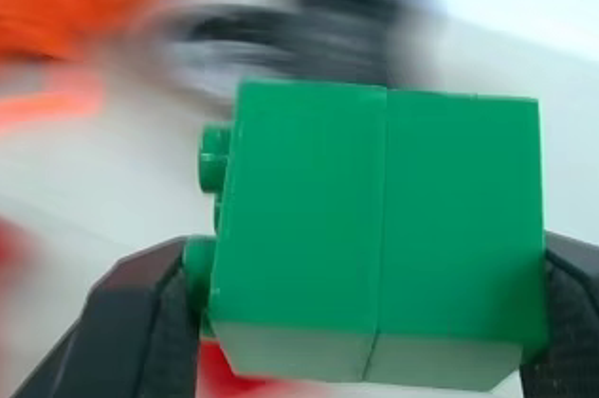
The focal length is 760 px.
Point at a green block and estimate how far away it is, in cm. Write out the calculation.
Position in the image: (372, 234)
Opposite edges: (214, 224), (545, 246)
Size in pixels = √((545 - 214)² + (246 - 224)²) = 332 px
Real size ≈ 4.0 cm
Distance = focal length · real size / size in pixels = 760 · 4.0 / 332 = 9.2 cm
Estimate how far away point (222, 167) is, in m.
0.100
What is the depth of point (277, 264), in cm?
9.0
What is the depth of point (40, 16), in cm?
41.2
